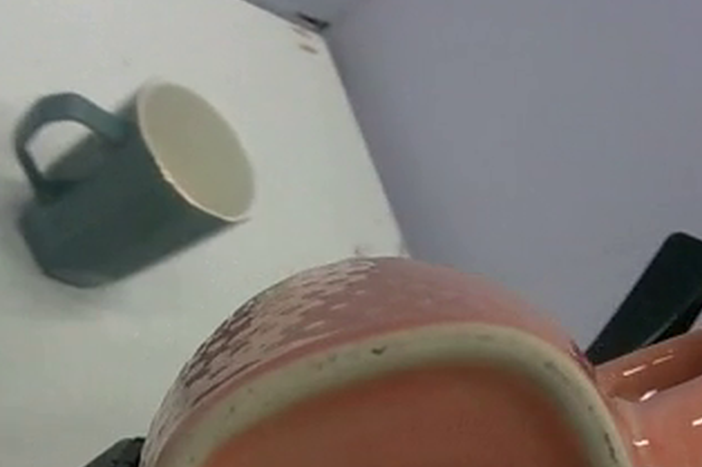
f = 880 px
Prompt: Sliding the camera sideways to centre the paler blue-grey mug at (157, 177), which way should it move, right or left?
Response: Left.

Prompt: Cutting the print down the middle and keeping only the left piece, would you still have most of the paler blue-grey mug?
Response: Yes.

